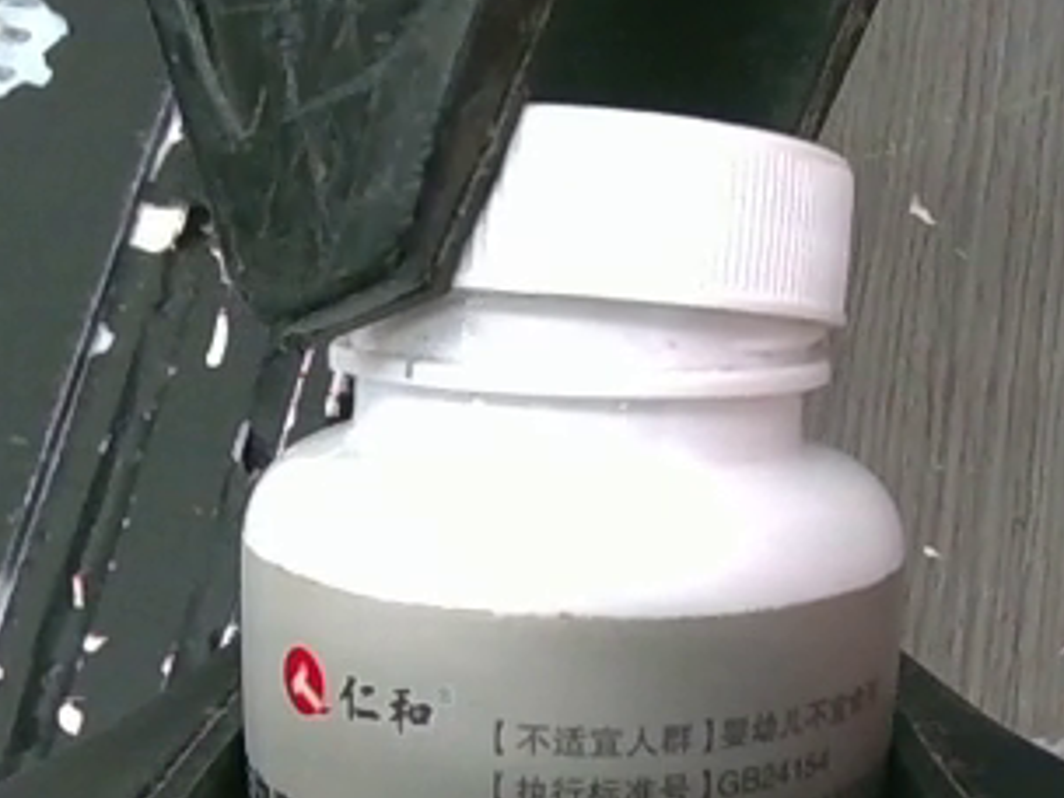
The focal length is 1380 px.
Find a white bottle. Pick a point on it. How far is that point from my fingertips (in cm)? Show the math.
Where the fingertips would meet: pixel (566, 642), depth ≈ 14.9 cm
White bottle: pixel (572, 610), depth ≈ 8.2 cm
Forward = object depth − fingertip depth = 8.2 − 14.9 = -6.7 cm
Right of the fingertips ≈ 0.1 cm
Down from the fingertips ≈ -1.0 cm
Straight-line distance = √(forward² + right² + down²) = √((-6.7)² + 0.1² + (-1.0)²) = 6.8 cm
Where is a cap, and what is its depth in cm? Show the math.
Pixel: (642, 208)
Edge pixels: (648, 301), (667, 117)
Apparent span = √((667 − 648)² + (301 − 117)²) = 185 px
Physical span ≈ 1.2 cm
Depth = focal length × physical span / apparent span = 1380 × 1.2 / 185 = 9.0 cm
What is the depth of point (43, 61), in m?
0.335
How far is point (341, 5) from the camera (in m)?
0.084
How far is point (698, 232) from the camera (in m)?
0.087
